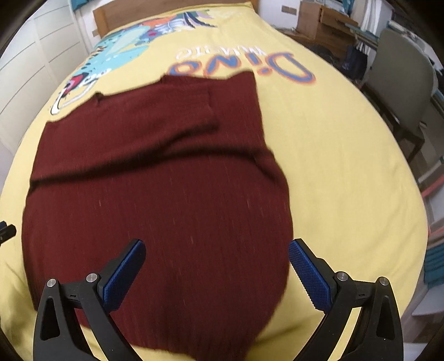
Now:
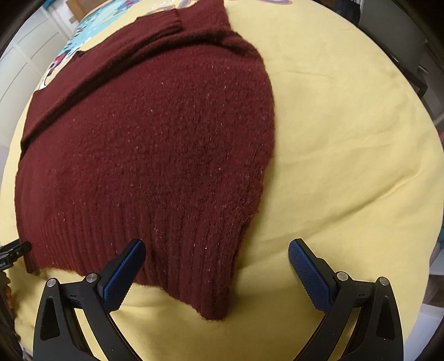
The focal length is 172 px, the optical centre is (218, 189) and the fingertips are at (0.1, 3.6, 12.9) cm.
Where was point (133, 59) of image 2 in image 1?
[165, 155]
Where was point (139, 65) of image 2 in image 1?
[169, 164]
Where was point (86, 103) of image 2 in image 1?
[111, 188]
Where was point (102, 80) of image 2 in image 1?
[128, 166]
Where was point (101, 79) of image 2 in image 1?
[127, 164]
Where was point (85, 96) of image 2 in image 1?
[108, 174]
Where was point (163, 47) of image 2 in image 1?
[196, 148]
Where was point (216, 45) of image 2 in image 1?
[249, 161]
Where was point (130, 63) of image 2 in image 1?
[159, 157]
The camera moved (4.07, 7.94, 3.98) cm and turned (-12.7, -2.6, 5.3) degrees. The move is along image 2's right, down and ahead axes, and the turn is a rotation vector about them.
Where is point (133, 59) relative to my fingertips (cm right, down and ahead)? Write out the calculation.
Same point in image 1: (165, 155)
Lens distortion: too large to triangulate
Depth by eye ≈ 14.5 cm
Right of the camera ≈ -10.4 cm
Down from the camera ≈ -15.9 cm
From the fingertips = (right, down, depth) - fingertips = (-10.4, -15.9, 14.5) - (0.1, 3.6, 12.9) = (-10.5, -19.5, 1.6) cm
Between the fingers? no
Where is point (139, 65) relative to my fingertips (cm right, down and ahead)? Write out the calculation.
Same point in image 1: (169, 164)
Lens distortion: too large to triangulate
Depth by eye ≈ 14.3 cm
Right of the camera ≈ -9.1 cm
Down from the camera ≈ -14.2 cm
From the fingertips = (right, down, depth) - fingertips = (-9.1, -14.2, 14.3) - (0.1, 3.6, 12.9) = (-9.2, -17.8, 1.4) cm
Between the fingers? no
